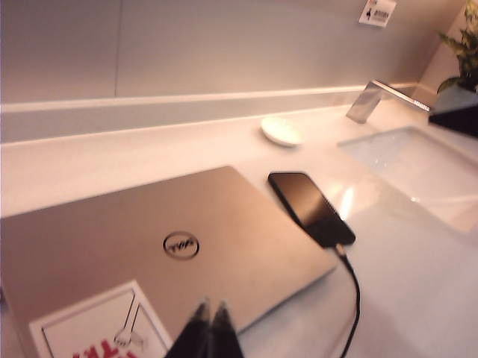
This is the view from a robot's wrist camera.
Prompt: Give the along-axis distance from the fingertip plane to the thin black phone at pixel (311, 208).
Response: 0.372 m

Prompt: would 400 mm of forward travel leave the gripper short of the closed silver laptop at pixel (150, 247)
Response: nope

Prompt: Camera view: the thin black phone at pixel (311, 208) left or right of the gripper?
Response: right

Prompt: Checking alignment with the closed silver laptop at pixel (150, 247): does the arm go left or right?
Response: left

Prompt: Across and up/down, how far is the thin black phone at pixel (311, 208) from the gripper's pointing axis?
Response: 0.108 m right; 0.212 m down

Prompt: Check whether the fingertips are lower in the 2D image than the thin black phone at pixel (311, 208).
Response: yep

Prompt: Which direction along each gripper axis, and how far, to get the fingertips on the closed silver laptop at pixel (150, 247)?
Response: 0.095 m left; 0.161 m down; 0.219 m forward

